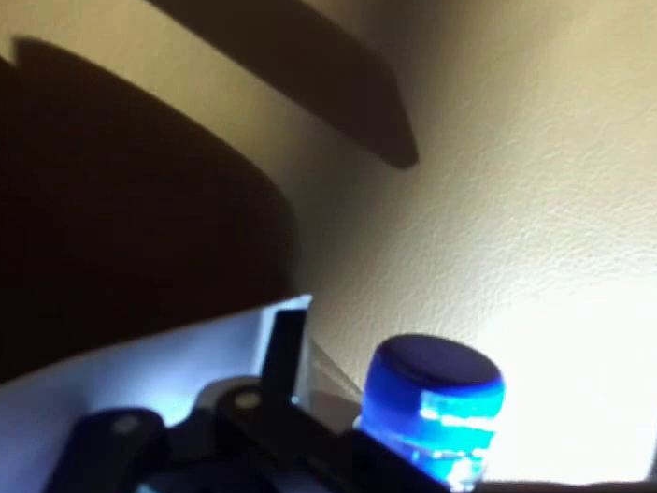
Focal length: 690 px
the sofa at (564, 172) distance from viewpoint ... 19.8 cm.
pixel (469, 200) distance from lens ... 19.4 cm.
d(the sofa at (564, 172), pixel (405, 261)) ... 5.5 cm.
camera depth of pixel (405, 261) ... 19.2 cm.
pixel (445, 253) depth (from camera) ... 19.5 cm.
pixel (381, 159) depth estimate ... 18.8 cm.
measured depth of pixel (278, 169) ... 18.3 cm.
